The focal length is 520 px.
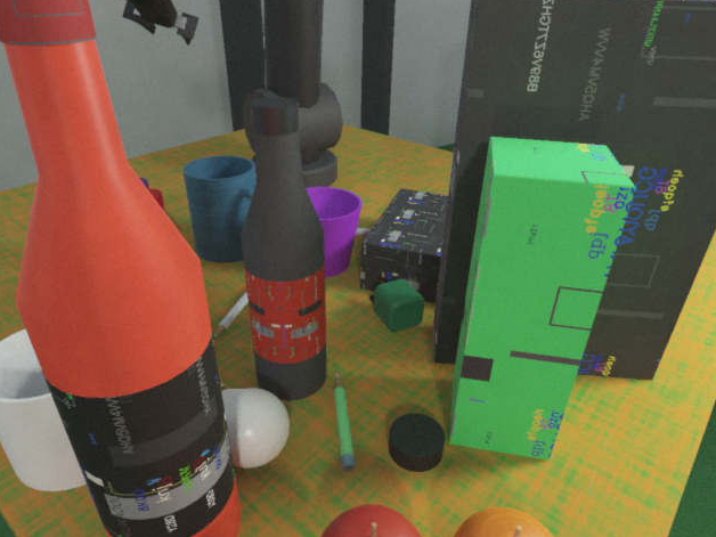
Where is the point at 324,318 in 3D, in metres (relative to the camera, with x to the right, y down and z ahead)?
(-0.027, 0.040, 0.410)

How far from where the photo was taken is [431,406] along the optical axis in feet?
1.38

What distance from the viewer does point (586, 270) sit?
0.969 ft

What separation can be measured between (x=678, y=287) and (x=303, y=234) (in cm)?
29.3

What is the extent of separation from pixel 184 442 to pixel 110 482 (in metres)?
0.04

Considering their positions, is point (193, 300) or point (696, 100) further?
point (696, 100)

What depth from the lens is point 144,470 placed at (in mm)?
244

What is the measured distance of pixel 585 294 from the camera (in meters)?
0.30

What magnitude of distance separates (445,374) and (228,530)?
0.22 meters

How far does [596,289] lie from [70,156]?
0.27 metres

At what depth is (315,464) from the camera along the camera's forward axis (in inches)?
14.55

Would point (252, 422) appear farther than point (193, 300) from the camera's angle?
Yes

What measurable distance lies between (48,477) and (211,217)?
0.31 m

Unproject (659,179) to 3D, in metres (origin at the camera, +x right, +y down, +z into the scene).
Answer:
(0.210, -0.062, 0.361)

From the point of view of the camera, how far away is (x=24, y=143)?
2258 mm

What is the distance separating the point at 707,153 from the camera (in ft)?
1.14

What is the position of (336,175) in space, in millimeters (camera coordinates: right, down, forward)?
(-34, -151, 837)

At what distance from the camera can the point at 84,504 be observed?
33.9cm

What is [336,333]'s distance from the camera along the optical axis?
500mm

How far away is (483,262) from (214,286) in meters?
0.35
